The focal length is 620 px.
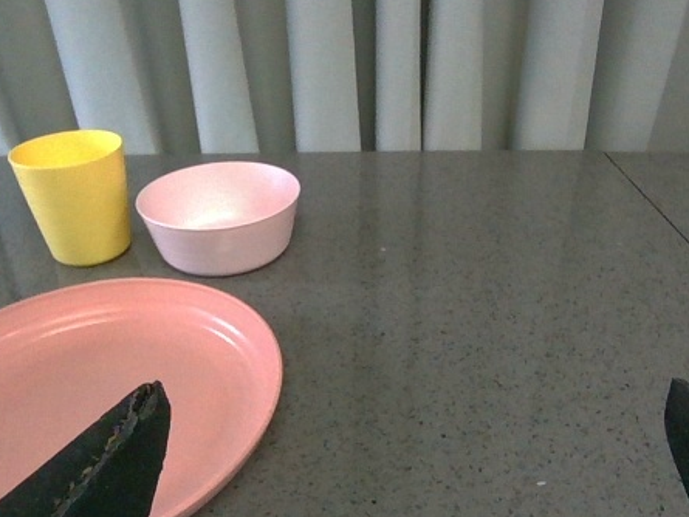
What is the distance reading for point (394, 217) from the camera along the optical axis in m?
0.52

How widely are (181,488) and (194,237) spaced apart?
183 mm

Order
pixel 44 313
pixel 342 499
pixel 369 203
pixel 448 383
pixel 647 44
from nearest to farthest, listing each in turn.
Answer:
pixel 342 499, pixel 448 383, pixel 44 313, pixel 369 203, pixel 647 44

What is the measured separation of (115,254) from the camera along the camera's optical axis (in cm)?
46.5

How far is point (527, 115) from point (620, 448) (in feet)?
1.43

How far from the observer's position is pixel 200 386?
333 millimetres

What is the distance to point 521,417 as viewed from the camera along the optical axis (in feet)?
1.04

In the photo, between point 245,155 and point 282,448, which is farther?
point 245,155

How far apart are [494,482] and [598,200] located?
13.76 inches

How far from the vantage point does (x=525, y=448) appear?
0.30 m

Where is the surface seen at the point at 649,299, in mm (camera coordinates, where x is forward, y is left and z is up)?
(412, -205, -28)

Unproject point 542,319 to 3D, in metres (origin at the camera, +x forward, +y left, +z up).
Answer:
(0.393, -0.127, -0.039)

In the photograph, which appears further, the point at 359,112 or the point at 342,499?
the point at 359,112

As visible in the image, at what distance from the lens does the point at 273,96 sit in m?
0.65

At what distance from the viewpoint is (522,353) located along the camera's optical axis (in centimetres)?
36.3

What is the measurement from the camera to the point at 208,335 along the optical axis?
364mm

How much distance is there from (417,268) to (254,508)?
0.747 ft

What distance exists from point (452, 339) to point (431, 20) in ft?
1.16

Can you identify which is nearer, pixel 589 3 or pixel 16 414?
pixel 16 414

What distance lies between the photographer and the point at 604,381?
34.0 cm

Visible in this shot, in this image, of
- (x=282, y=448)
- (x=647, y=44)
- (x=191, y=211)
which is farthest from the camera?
(x=647, y=44)

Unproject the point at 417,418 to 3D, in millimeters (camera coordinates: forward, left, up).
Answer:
(317, -37, -82)

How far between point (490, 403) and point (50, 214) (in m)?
0.32
